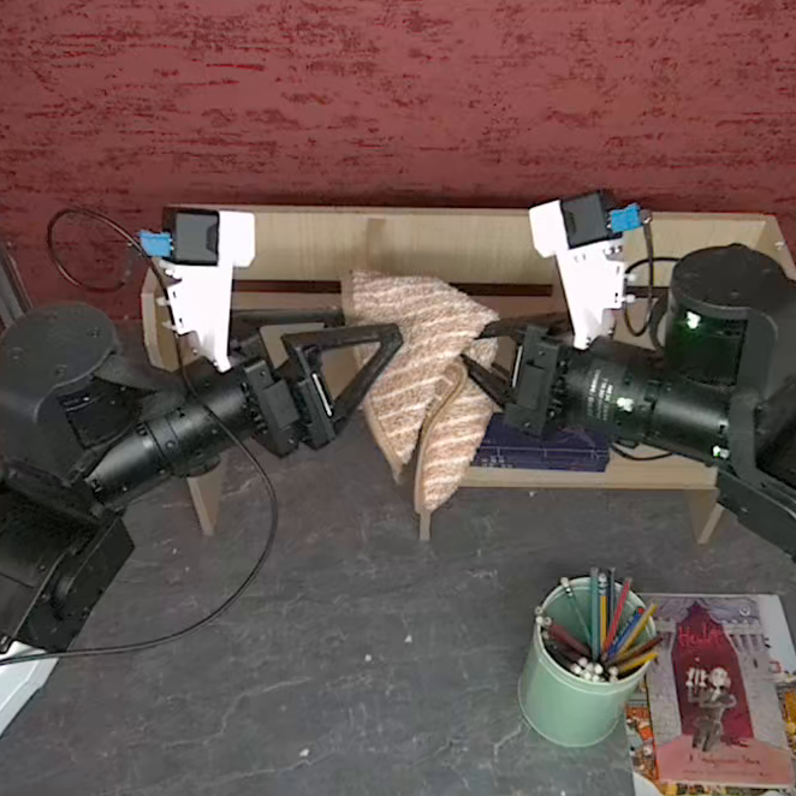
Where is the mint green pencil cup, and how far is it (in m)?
(590, 640), 0.829 m
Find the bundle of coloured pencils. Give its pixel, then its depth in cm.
(604, 640), 82.5 cm
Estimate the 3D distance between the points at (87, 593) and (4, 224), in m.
0.84
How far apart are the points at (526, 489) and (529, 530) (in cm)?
5.2
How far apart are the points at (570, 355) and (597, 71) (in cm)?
57.4
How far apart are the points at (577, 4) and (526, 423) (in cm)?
58.8
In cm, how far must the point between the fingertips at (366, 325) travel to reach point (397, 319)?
2.4
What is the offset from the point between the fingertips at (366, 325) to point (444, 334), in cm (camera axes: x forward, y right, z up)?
-0.8, 5.0, -0.7
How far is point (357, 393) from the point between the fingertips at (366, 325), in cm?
6.7
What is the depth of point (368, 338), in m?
0.52
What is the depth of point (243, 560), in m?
1.00
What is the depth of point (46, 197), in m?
1.10
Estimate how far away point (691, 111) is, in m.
1.01
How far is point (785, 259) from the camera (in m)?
0.79
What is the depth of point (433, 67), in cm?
96.0
